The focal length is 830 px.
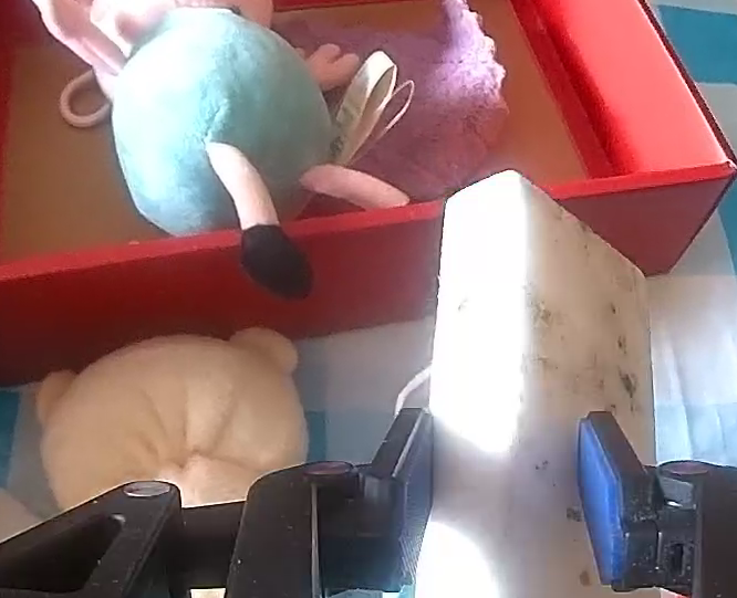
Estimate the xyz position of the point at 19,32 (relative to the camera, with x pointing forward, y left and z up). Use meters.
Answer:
(0.338, 0.162, 0.116)

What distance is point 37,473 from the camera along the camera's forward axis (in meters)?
0.257

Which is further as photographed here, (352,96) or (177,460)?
(352,96)

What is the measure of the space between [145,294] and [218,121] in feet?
0.179

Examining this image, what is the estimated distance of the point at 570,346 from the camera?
6.18 inches

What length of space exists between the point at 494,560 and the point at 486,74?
219 mm

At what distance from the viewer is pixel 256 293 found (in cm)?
25.0

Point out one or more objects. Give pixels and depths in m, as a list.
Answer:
- white sponge (537, 370): 0.146 m
- cream teddy (183, 426): 0.217 m
- purple cloth (448, 83): 0.311 m
- red box (625, 28): 0.301 m

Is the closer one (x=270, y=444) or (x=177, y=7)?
(x=270, y=444)

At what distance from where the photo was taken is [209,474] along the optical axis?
209 millimetres

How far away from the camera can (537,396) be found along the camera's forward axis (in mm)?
144

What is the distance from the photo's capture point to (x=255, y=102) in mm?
242

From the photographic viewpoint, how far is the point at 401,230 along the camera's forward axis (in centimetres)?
23.8

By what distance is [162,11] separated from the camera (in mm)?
268

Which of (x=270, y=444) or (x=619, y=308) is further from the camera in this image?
(x=270, y=444)

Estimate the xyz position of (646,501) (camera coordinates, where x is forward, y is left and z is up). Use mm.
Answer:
(103, -36, -27)

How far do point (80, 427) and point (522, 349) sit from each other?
0.133 m

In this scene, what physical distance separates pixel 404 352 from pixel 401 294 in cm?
2.5
